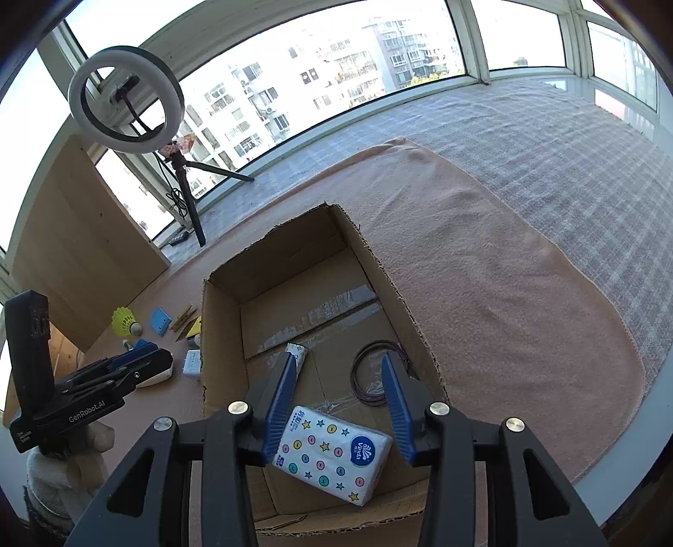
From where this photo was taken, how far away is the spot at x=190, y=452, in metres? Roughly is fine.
0.06 m.
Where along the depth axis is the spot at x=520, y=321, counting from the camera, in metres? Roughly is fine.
0.18 m.
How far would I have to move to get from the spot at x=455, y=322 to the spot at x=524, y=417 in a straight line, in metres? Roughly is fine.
0.10 m.
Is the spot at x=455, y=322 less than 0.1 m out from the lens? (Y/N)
N.
